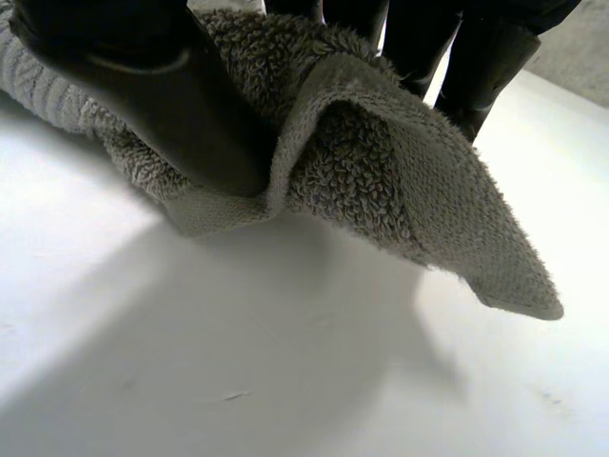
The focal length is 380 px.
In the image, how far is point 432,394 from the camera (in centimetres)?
16.3

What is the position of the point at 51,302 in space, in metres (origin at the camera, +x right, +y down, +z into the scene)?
(-0.100, 0.031, 0.149)

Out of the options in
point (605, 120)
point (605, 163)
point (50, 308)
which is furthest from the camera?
point (605, 120)

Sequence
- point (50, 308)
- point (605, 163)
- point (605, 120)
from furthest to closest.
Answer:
point (605, 120) > point (605, 163) > point (50, 308)

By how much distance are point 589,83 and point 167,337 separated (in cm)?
72.2

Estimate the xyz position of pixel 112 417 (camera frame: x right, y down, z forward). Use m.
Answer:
(-0.068, 0.069, 0.134)

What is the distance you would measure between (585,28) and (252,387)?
0.70 metres

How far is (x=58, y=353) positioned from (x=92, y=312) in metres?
0.02

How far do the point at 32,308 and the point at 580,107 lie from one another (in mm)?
660

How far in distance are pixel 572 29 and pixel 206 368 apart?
707 millimetres

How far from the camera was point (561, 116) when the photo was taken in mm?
440

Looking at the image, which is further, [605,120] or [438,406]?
[605,120]

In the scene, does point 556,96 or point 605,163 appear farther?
point 556,96

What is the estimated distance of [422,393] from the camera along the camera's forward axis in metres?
0.16

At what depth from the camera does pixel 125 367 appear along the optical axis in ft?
0.47

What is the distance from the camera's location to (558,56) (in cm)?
58.8

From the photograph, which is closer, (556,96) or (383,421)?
(383,421)

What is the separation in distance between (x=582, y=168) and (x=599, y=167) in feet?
0.09

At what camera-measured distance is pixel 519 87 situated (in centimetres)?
48.7

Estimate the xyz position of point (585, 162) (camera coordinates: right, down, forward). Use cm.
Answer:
(25.3, -5.6, 33.1)

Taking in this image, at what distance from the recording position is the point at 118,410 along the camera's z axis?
0.445 feet

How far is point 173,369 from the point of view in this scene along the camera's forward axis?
0.483ft

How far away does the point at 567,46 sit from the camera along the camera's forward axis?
0.58 m
